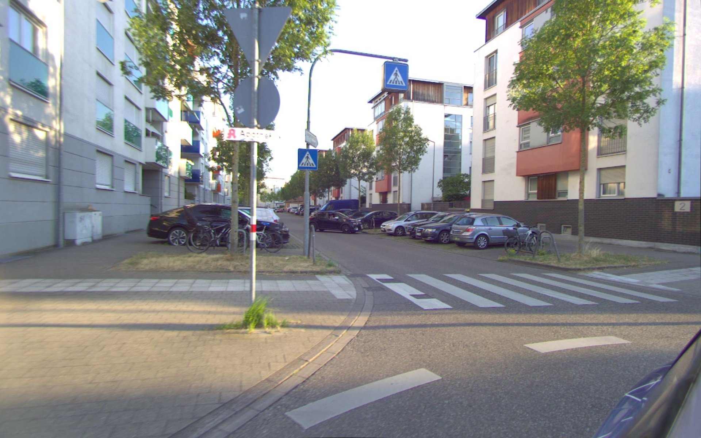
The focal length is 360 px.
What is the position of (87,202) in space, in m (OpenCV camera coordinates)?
(-9.03, -0.43, 12.65)

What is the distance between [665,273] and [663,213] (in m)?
6.30

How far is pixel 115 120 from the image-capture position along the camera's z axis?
15211 millimetres

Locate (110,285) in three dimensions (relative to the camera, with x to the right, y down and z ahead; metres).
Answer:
(-3.90, 1.12, 6.02)

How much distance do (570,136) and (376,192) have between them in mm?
29511

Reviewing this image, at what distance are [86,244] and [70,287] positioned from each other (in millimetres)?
7081

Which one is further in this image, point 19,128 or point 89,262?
point 19,128

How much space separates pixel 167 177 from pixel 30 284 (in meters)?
20.9

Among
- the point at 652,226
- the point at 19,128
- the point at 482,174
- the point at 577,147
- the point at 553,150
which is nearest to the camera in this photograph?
the point at 19,128

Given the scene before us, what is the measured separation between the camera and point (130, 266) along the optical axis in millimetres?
7794

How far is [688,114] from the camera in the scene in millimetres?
14431

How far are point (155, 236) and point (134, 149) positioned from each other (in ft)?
25.3

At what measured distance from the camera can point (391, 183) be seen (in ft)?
135

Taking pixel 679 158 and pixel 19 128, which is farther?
pixel 679 158

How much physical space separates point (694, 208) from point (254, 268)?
1553 cm

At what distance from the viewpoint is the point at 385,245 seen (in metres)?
16.4

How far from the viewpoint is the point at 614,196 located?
16.0 m

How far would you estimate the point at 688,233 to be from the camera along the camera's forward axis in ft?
43.5

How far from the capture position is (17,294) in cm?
524

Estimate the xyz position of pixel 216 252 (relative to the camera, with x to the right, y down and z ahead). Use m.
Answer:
(-3.79, 1.05, 10.62)

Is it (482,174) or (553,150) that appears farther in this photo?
(482,174)

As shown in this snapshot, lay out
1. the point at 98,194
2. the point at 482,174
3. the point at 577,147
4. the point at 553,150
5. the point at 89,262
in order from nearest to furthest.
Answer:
the point at 89,262, the point at 98,194, the point at 577,147, the point at 553,150, the point at 482,174

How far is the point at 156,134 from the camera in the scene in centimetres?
2222
